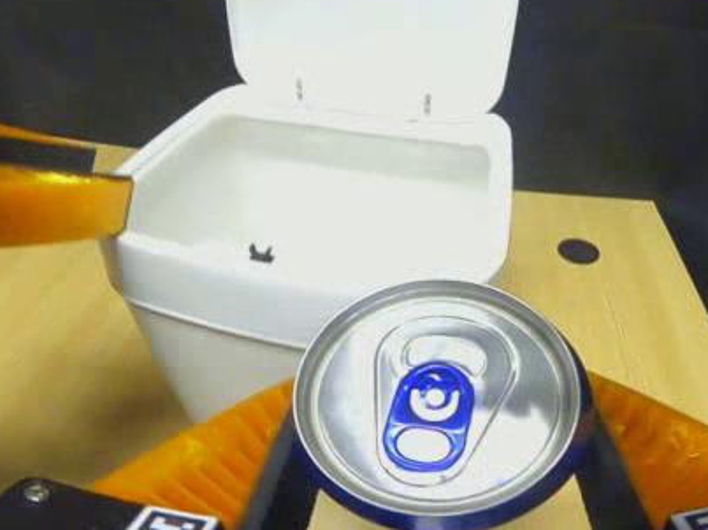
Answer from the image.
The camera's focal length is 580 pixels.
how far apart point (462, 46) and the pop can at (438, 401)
Approximately 10.5 inches
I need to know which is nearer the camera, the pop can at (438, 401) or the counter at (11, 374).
The pop can
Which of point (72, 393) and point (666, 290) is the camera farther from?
Point (666, 290)
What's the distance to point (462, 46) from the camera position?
Approximately 12.3 inches
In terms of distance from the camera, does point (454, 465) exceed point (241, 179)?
No
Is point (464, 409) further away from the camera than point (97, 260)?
No
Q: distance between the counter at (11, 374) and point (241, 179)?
Approximately 13.3 inches
